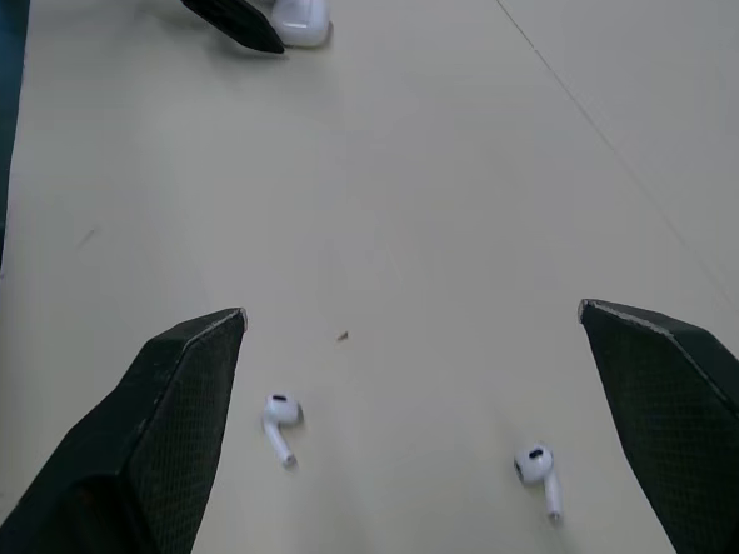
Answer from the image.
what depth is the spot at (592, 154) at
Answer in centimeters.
31.5 centimeters
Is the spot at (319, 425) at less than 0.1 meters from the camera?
no
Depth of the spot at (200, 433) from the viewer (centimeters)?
7.7 centimeters
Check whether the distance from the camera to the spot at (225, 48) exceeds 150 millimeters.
yes
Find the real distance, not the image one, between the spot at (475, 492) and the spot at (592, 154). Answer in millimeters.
227 millimeters
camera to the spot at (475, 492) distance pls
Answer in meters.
0.207 meters
